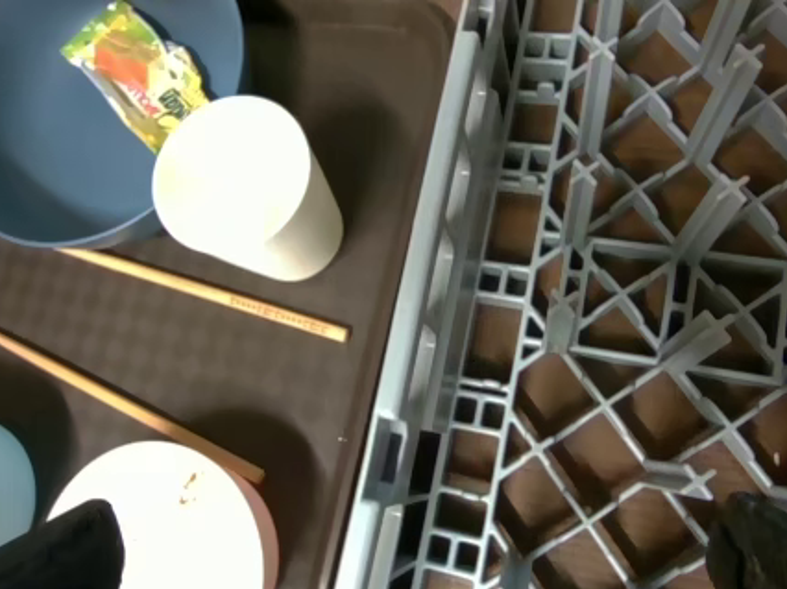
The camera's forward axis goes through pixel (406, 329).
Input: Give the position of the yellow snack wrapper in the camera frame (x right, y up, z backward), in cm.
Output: [-17.2, 16.9, -38.2]
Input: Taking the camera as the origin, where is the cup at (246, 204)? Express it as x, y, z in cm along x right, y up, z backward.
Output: [-7.5, 6.0, -28.3]
